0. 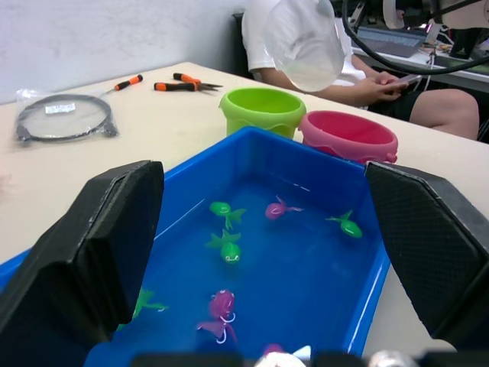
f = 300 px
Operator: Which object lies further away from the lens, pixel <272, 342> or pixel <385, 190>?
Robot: pixel <272, 342>
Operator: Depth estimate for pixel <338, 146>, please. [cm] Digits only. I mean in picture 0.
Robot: 30.9
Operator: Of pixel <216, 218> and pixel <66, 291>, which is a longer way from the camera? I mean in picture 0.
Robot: pixel <216, 218>
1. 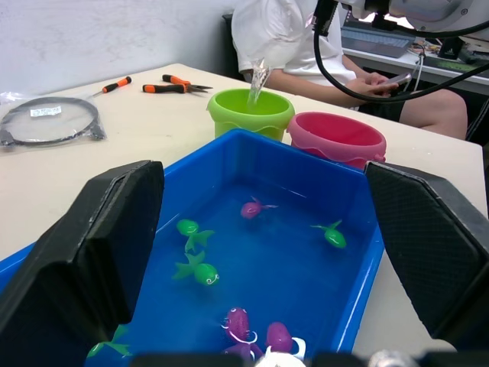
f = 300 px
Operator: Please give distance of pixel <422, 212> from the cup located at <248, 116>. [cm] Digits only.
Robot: 29.9
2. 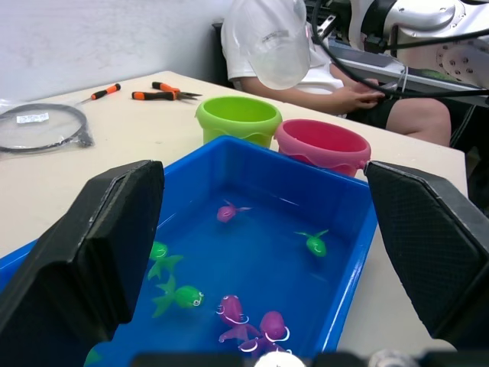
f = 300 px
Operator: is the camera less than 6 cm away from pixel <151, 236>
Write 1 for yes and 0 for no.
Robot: 0
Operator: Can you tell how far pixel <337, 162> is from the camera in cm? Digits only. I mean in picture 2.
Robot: 31.1
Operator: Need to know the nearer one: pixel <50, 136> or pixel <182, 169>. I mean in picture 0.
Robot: pixel <182, 169>
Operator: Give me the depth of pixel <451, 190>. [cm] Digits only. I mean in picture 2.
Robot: 6.8
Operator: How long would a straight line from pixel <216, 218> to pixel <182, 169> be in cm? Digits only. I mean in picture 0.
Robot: 7.3
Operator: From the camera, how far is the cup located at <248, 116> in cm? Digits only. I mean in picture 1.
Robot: 35.4
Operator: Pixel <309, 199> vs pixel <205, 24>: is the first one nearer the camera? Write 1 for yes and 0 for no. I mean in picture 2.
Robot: 1
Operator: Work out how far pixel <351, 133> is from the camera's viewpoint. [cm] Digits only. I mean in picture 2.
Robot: 36.1
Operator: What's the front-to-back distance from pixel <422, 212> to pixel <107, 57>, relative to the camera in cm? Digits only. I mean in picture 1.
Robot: 61.5
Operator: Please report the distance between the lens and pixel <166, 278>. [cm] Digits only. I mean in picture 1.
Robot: 24.2
